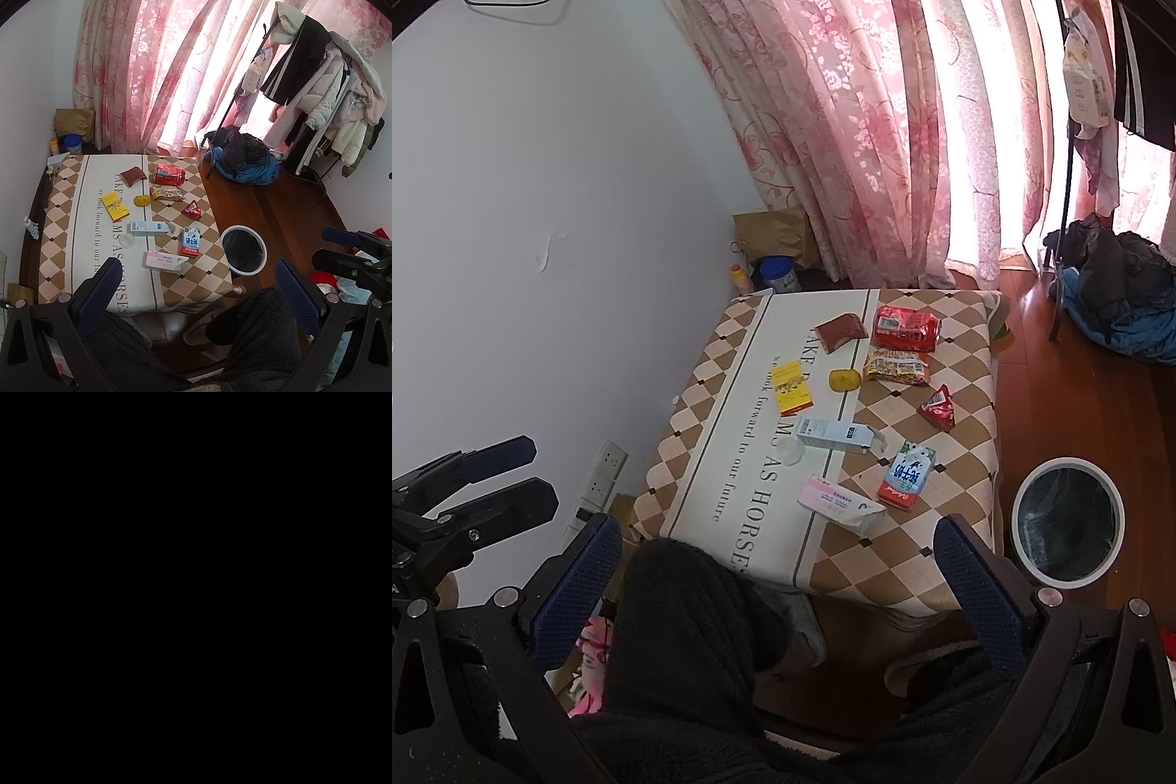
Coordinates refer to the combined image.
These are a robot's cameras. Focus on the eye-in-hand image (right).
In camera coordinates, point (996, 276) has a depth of 44.9 in.
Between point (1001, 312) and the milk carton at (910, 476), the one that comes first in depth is the milk carton at (910, 476).
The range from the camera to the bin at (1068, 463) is 21.4 in.
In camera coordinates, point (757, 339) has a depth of 29.9 in.
